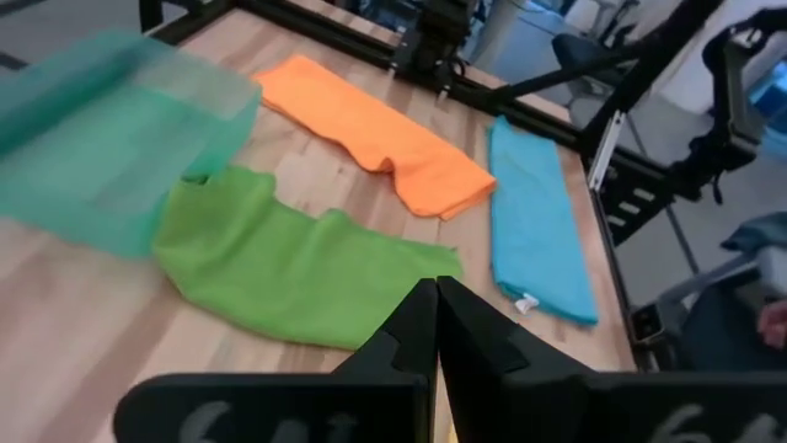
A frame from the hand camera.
The green towel at column 295, row 266: how far in front of the fingers, along the direction the hand points? Round it. 0.27 m.
The green towel at column 295, row 266 right of the gripper? (Y/N) N.
